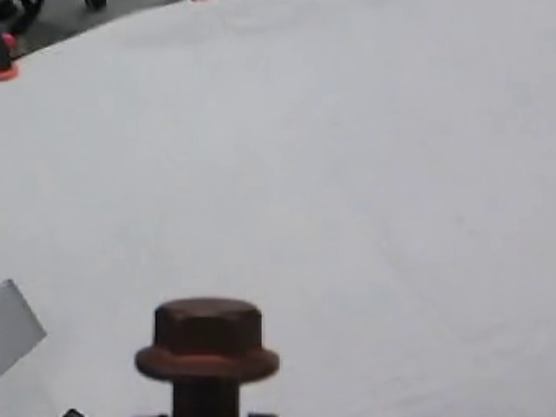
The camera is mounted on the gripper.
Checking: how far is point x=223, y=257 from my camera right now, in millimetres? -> 458 mm
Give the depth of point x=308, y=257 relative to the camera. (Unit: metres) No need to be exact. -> 0.45 m
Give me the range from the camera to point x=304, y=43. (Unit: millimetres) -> 580 mm
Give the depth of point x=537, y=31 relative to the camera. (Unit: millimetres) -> 548 mm
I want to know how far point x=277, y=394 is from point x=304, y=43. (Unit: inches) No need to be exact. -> 11 in
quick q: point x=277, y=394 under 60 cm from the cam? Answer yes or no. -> Yes
